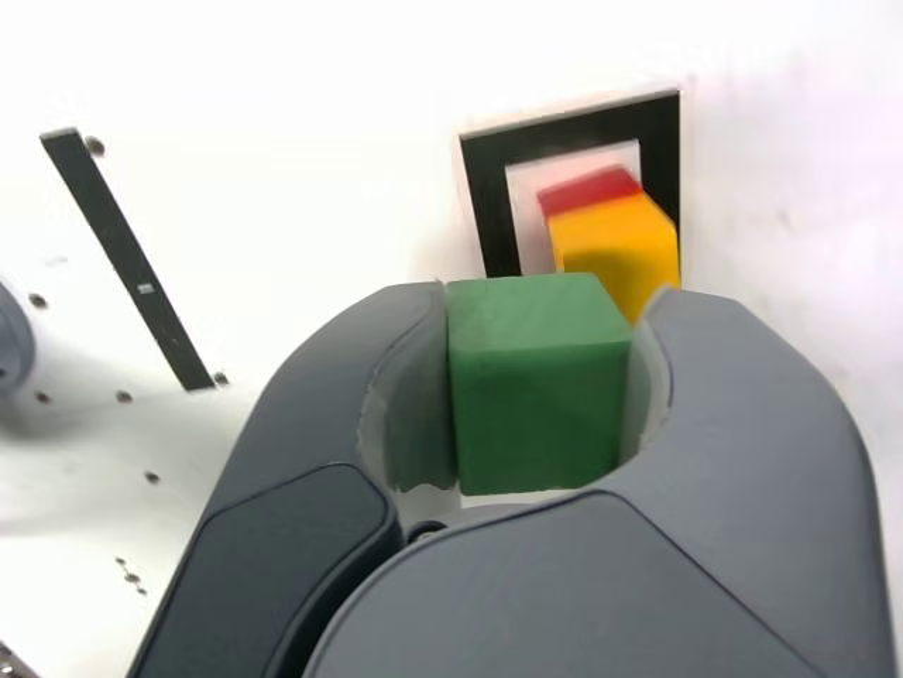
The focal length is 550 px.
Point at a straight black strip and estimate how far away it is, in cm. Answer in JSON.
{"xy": [124, 256], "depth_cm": 28.1}
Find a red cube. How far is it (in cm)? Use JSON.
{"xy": [584, 189], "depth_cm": 24.3}
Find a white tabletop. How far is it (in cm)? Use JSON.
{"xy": [312, 184], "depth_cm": 26.0}
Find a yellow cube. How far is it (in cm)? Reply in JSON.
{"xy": [620, 245], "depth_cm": 18.4}
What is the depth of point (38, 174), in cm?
26.1
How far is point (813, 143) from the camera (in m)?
0.24
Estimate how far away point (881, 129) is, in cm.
23.9
